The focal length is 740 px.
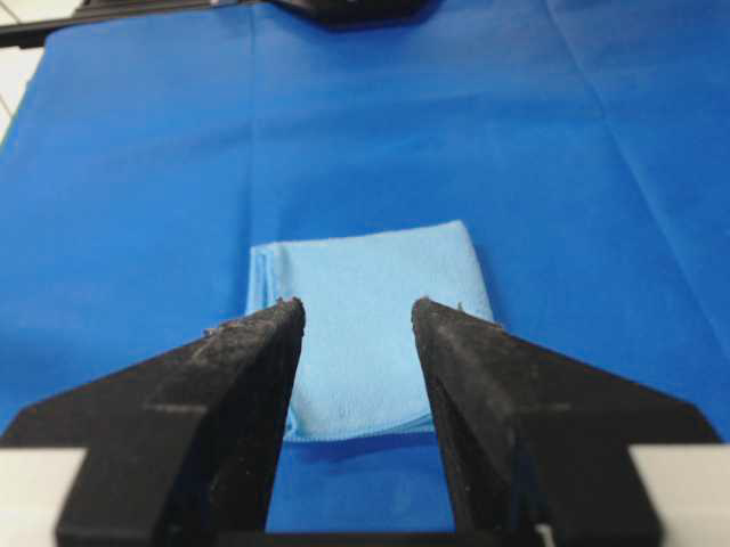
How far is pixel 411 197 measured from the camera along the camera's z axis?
1.716ft

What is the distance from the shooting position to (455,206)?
51.3 cm

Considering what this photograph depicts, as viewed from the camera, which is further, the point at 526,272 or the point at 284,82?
the point at 284,82

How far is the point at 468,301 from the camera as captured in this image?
437 millimetres

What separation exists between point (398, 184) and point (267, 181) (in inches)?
3.82

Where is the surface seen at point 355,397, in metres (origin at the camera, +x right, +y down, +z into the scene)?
(-0.003, 0.060, 0.396)

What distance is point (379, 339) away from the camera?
42.1cm

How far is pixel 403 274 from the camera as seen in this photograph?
1.481 feet

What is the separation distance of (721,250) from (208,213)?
342 mm

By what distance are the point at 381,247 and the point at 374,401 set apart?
0.112 m

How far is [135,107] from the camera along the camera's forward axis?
0.631 m

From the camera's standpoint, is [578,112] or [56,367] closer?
[56,367]

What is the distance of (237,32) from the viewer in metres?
0.708

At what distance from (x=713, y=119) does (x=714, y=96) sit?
32 millimetres

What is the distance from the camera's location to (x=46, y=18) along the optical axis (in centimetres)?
76.2

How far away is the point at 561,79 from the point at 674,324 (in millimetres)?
267

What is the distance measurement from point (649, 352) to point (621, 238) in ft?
0.306

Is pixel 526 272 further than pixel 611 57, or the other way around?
pixel 611 57

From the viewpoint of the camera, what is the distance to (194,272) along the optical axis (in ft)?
1.599

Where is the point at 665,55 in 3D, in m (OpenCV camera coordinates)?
(0.258, -0.194, 0.626)

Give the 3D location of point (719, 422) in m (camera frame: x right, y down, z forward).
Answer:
(0.186, 0.072, 0.384)
